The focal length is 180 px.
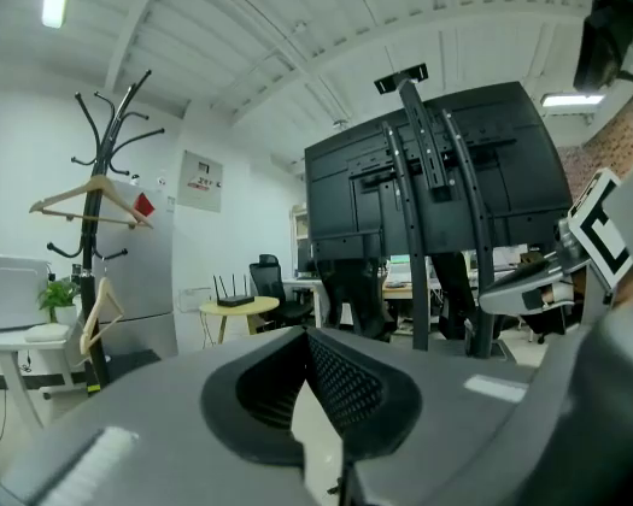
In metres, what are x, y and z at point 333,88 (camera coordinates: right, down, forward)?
(0.228, -1.858, 1.609)

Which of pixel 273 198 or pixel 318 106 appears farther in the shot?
pixel 273 198

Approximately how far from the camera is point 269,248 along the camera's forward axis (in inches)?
100.16

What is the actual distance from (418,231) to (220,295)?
5.908 feet

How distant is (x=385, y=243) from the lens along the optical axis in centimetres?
69.6

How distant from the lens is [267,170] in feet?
8.862

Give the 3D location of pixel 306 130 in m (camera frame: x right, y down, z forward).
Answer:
(-0.120, -1.817, 2.362)

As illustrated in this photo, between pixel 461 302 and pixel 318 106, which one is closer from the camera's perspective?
pixel 461 302

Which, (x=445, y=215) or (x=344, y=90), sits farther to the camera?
(x=344, y=90)

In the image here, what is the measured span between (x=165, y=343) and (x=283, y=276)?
1874mm

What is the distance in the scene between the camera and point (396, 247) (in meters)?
0.665

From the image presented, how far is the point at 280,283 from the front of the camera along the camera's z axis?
7.906 feet

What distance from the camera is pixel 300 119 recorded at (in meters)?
2.114

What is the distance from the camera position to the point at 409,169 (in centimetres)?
61.1

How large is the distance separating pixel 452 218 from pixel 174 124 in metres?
2.497

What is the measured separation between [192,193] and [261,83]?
1411mm

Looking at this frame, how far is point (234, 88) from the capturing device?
1428mm

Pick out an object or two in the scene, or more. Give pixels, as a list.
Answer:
- coat rack (91, 241)
